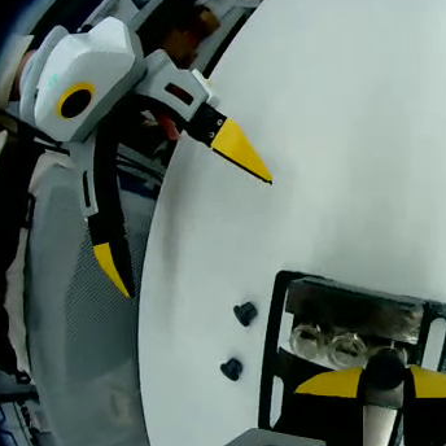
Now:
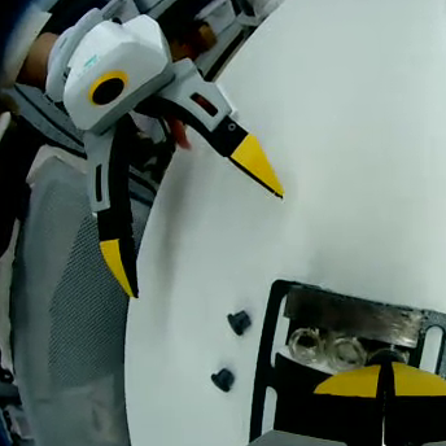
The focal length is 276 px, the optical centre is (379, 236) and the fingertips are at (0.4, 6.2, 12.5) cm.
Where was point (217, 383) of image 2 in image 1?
[226, 373]
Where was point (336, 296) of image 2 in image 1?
[337, 290]
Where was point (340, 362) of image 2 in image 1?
[340, 358]
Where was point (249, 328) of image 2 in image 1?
[255, 319]
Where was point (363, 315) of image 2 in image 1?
[364, 311]
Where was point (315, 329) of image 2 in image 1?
[316, 326]
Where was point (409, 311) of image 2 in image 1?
[410, 307]
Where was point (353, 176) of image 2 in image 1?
[351, 161]
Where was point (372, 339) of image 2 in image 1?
[373, 335]
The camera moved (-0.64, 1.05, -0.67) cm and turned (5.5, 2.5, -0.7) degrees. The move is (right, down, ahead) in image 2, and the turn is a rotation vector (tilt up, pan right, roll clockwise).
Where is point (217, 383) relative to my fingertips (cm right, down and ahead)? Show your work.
Match in image 1: (226, 373)
Lens distortion: too large to triangulate
Depth by eye ≈ 16.4 cm
Right of the camera ≈ -12.5 cm
Down from the camera ≈ 11.4 cm
Offset = (right, down, depth) − fingertips = (-12.5, 11.4, 16.4) − (0.4, 6.2, 12.5) = (-12.9, 5.2, 3.9) cm
Would closing now pinch that exact spot? no
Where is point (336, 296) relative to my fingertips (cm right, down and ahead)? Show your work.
Match in image 1: (337, 290)
Lens distortion: small
Corrected for the turn = (337, 290) rotated by (-5.5, -2.5, 0.7) degrees = (323, 318)
Shift in y = 318 − 296 = 22 px
Pixels from centre = 318 − 236 = 82 px
Depth = (focal length × move down − pixels from centre × move ahead) / shift = (276 × 1.05 − 82 × (-0.67)) / 22 = (289.8 − (-54.94)) / 22 = 344.74 / 22 = 15.7 cm
Right of the camera = (x − centre x) × depth / focal length = (336 − 379) × 15.7 / 276 = -2.4 cm
Down from the camera = (y − centre y) × depth / focal length = (296 − 236) × 15.7 / 276 = 3.4 cm
Offset = (right, down, depth) − fingertips = (-2.4, 3.4, 15.7) − (0.4, 6.2, 12.5) = (-2.8, -2.8, 3.2) cm
Would closing now pinch that exact spot? no
